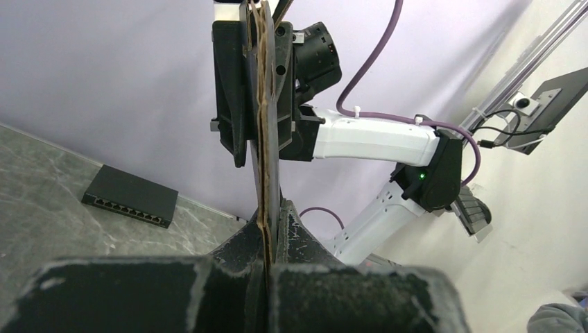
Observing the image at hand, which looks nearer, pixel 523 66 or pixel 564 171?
pixel 523 66

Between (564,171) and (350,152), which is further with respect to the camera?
(564,171)

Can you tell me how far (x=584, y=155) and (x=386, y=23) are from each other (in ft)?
3.794

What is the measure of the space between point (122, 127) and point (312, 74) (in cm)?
51.0

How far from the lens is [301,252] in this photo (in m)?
0.082

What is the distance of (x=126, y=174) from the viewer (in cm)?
62.6

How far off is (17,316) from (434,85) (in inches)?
33.14

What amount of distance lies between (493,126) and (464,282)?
1.079m

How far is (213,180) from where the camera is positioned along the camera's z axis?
756 millimetres

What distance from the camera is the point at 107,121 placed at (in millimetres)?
648

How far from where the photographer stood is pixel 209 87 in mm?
644

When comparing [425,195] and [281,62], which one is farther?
[425,195]

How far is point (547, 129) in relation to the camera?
1.957ft

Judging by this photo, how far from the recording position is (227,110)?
263 mm

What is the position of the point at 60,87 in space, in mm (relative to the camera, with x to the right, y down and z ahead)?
(-473, -165, 602)

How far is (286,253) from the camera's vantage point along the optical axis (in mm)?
81

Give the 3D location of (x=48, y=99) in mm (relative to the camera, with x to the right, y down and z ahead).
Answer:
(-506, -142, 610)

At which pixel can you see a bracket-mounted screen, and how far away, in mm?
(555, 97), 667 mm
